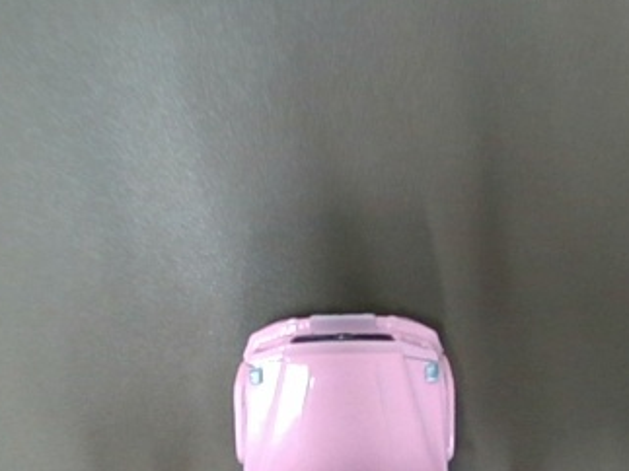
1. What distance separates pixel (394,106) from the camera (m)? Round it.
0.17
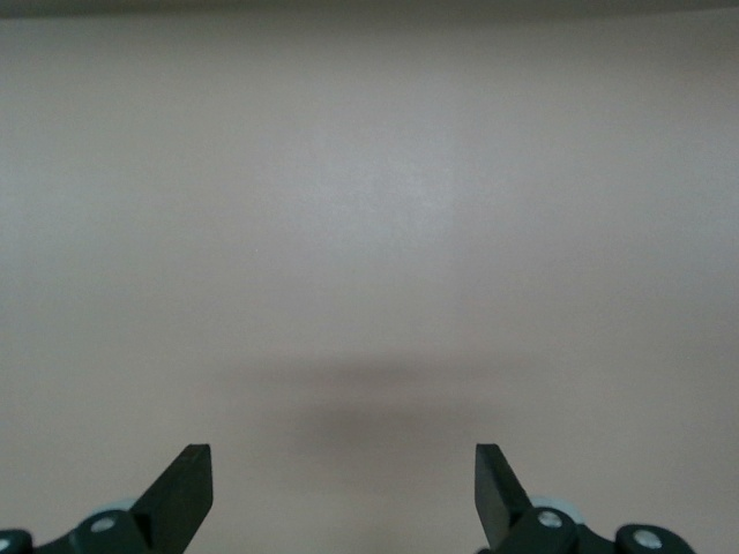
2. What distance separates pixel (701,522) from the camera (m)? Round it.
0.61
